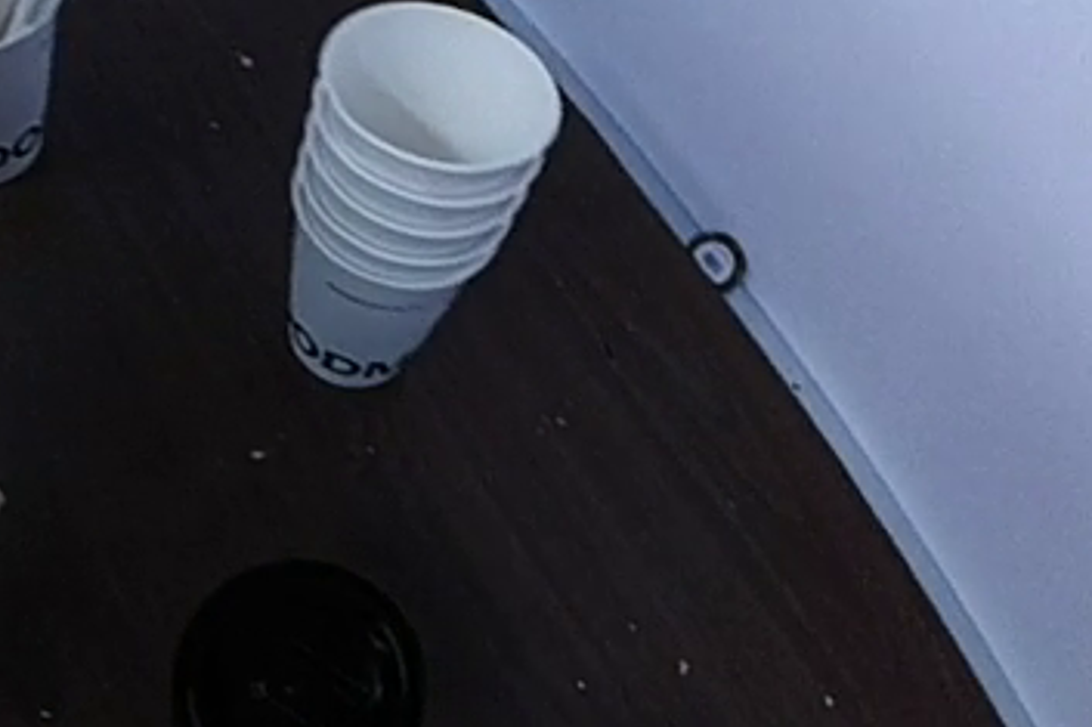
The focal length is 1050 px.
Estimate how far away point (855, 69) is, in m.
0.480
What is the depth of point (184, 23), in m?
0.580
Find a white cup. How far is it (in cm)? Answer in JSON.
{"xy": [440, 106], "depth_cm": 39.4}
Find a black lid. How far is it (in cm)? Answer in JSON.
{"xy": [298, 688], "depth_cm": 37.4}
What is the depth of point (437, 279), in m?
0.405
